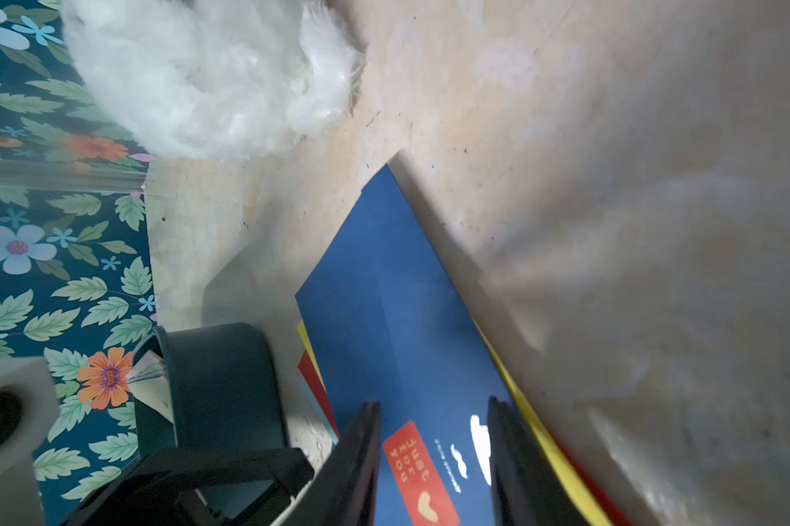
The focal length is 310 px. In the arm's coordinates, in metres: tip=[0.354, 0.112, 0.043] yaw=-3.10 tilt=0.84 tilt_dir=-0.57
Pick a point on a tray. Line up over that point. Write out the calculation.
Tray: at (222, 385)
Where the gripper would land: (469, 391)
Gap right in the image ≈ -0.191 m
Gap up in the image ≈ -0.048 m
Image right, in the arm's axes = (cos(yaw), sin(yaw)) = (cos(-3.10), sin(-3.10)) = (-0.999, -0.042)
Image up, in the arm's axes = (-sin(yaw), cos(yaw)) = (0.042, -0.999)
Move = gap right * image right + gap up * image up = -0.191 * (-0.999, -0.042) + (-0.048) * (0.042, -0.999) = (0.189, 0.056) m
New position = tip + move = (0.354, 0.112) + (0.189, 0.056) = (0.543, 0.168) m
Length of the move = sqrt(0.189^2 + 0.056^2) = 0.197 m
Lined up to begin with (within 0.02 m)? 0.197 >= 0.02, so no
